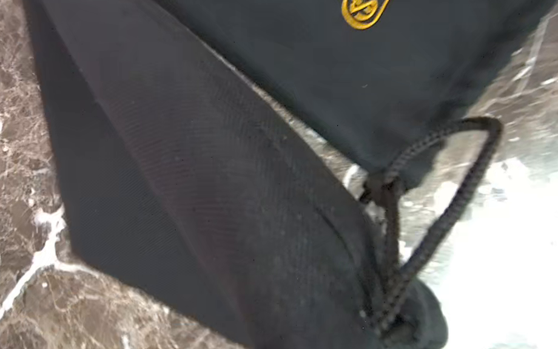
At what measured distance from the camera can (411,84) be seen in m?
0.279

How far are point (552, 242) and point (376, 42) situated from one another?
18.3 centimetres

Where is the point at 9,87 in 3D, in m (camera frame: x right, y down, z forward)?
(-0.196, -0.061, 0.292)

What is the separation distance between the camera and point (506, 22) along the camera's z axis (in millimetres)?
271

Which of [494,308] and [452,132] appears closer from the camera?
[452,132]

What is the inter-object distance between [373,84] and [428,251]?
7.32 inches

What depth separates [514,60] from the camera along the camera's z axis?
0.283 metres

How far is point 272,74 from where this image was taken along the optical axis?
277mm

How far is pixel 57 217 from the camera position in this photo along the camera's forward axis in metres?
0.297

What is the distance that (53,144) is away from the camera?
28.4cm

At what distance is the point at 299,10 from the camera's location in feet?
0.907

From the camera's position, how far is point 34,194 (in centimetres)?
29.7

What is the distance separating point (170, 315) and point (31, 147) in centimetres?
15.1

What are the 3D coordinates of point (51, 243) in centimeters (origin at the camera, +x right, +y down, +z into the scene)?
(-16.3, 4.5, 29.9)

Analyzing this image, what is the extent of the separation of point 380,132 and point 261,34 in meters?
0.104

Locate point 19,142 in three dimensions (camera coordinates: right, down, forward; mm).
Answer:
(-187, -23, 294)

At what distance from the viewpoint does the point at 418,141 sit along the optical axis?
0.276 m

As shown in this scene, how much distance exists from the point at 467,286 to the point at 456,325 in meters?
0.027

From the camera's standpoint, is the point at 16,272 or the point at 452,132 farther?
the point at 16,272

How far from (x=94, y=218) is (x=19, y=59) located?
12.3 centimetres
